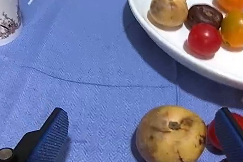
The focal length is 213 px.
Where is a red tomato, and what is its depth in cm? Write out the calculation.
Pixel: (204, 39)
Edge pixels: (189, 31), (217, 50)
Apparent span = √((217 - 189)² + (50 - 31)²) = 34 px
Real span ≈ 3.2 cm
Depth = focal length × real span / apparent span = 213 × 3.2 / 34 = 20.0 cm
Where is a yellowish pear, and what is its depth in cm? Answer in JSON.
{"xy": [171, 137], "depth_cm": 11.9}
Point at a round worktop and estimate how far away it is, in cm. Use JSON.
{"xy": [5, 89], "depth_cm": 16.2}
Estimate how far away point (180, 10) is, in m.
0.21
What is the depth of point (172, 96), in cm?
18.1
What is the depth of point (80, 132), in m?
0.15
